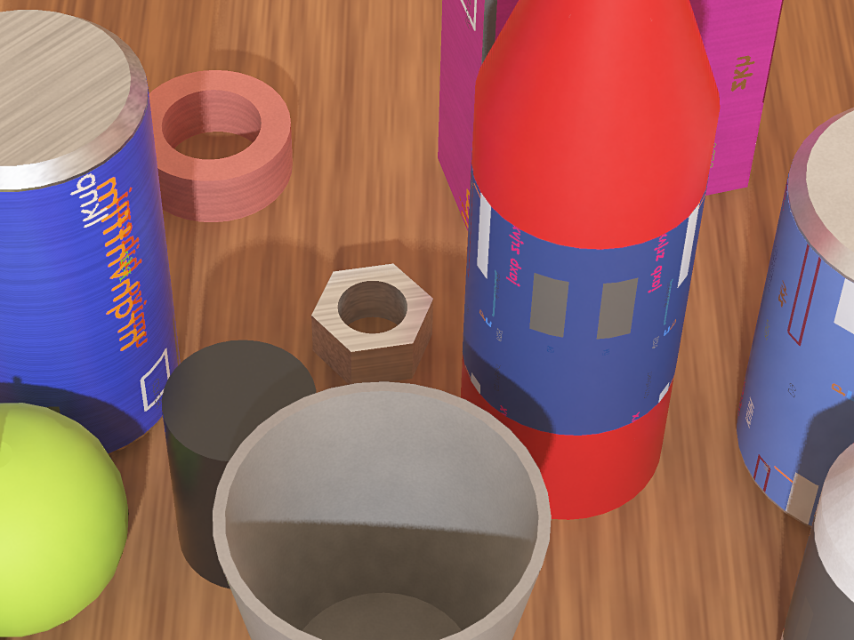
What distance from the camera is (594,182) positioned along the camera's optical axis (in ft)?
1.608

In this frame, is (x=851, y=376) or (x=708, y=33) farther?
(x=708, y=33)

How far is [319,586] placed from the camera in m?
0.563

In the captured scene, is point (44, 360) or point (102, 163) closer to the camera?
point (102, 163)

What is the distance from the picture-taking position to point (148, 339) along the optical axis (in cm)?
58.2

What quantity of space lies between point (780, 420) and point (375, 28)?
0.234 meters

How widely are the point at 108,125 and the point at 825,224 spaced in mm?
181

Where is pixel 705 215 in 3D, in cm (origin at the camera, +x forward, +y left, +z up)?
(67.3, -9.0, 3.4)

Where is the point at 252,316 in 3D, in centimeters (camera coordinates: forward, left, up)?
(64.2, 5.4, 0.1)

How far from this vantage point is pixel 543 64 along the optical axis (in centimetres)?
48.1

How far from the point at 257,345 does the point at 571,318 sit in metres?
0.087

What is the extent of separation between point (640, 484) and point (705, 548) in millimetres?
26

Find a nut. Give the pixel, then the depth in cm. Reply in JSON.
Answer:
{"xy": [372, 300], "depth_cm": 63.7}

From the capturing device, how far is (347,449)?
536 millimetres

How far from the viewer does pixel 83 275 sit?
54.3 cm

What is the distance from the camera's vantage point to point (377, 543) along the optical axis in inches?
22.08

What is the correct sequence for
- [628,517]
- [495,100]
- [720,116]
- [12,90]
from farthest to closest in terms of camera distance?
[720,116]
[628,517]
[12,90]
[495,100]

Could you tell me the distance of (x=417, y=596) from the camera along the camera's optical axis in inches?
22.51
